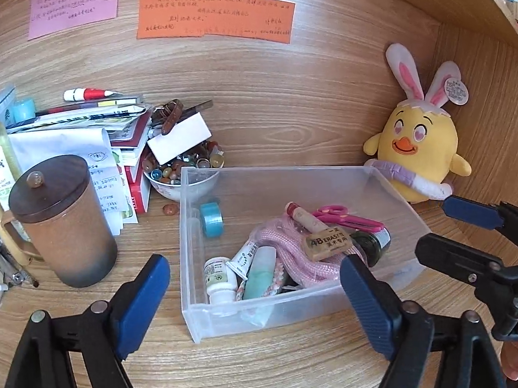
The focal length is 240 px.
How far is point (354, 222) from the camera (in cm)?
24.2
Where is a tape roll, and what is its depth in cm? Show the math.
Position in the image: (210, 210)
Edge pixels: (208, 203), (214, 236)
Apparent size = √((214 − 208)² + (236 − 203)²) = 34 px
Physical size ≈ 3.8 cm
Depth = focal length × physical size / apparent size = 240 × 3.8 / 34 = 26.8 cm
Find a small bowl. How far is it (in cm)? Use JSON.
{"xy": [201, 187], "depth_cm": 27.1}
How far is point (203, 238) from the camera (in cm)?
27.5
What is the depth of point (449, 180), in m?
0.320
